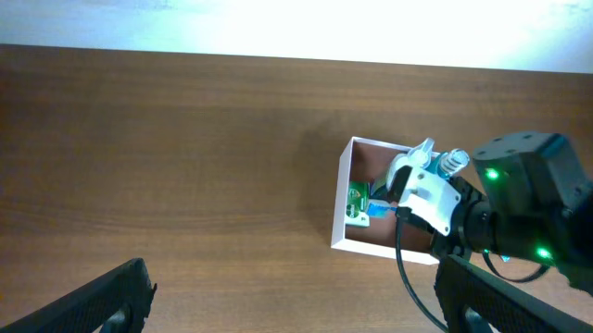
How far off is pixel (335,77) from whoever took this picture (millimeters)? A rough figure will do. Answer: 720 millimetres
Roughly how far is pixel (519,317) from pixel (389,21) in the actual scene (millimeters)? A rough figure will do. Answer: 690 millimetres
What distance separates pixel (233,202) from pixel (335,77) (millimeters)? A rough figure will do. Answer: 384 millimetres
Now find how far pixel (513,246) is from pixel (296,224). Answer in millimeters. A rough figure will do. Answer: 353 millimetres
